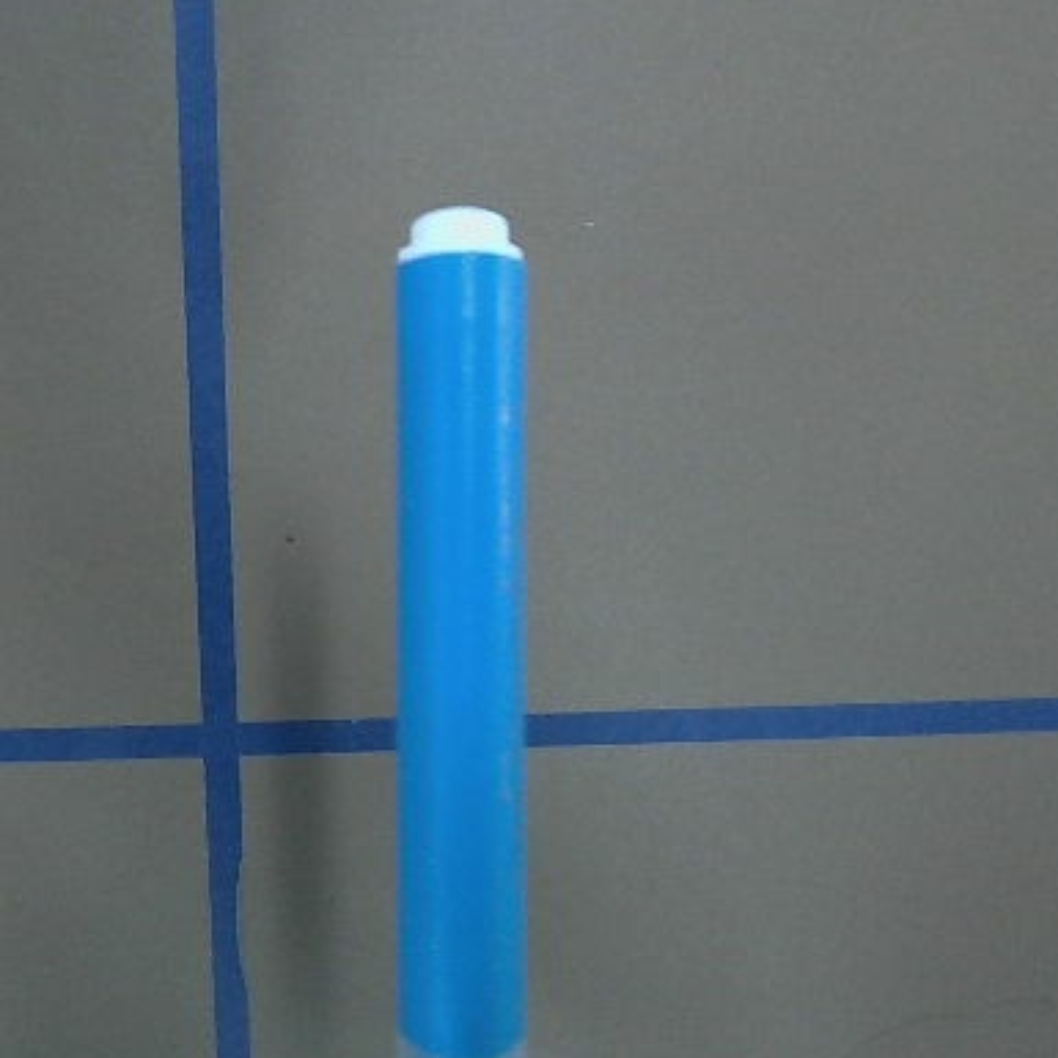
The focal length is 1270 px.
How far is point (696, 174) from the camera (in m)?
0.331
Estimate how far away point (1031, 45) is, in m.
0.327
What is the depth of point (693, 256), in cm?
33.5
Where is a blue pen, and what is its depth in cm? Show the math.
Pixel: (465, 278)
Opposite edges: (399, 669), (523, 669)
Apparent size = 523 - 399 = 124 px
Physical size ≈ 1.3 cm
Distance from the camera = focal length · physical size / apparent size = 1270 · 1.3 / 124 = 13.3 cm
